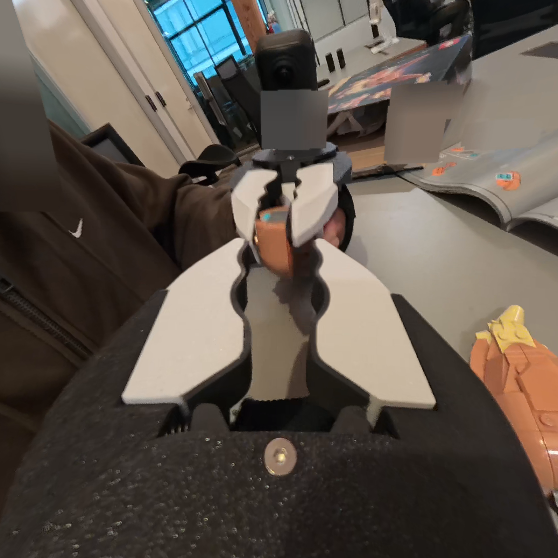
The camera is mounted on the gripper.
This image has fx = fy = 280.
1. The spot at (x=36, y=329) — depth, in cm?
That's 22.5 centimeters.
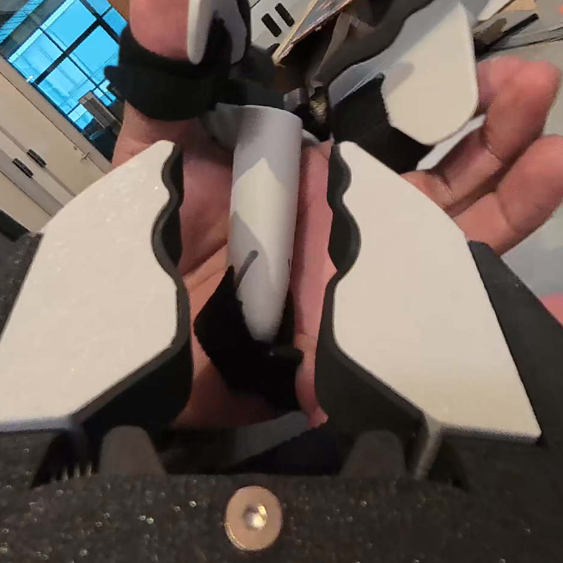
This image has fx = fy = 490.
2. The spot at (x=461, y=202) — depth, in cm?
That's 17.1 centimeters.
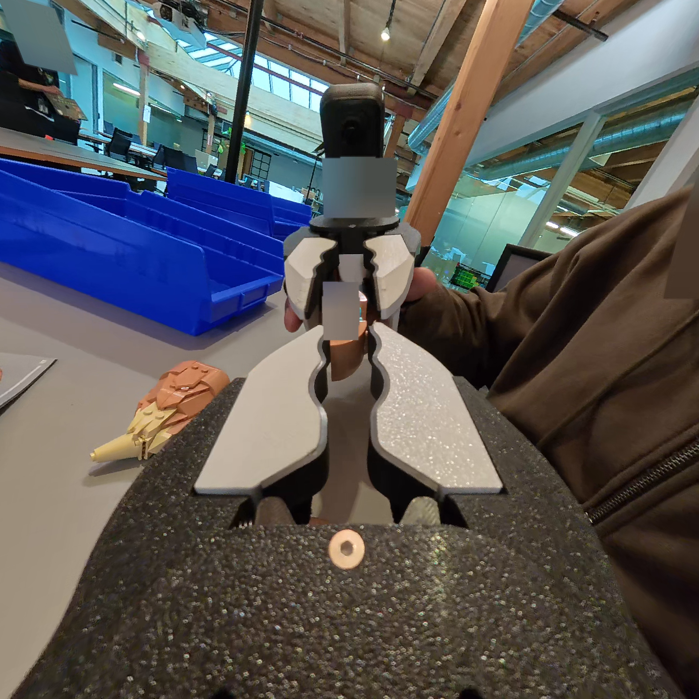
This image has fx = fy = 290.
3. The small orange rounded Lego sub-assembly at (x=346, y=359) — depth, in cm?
That's 12.6 centimeters.
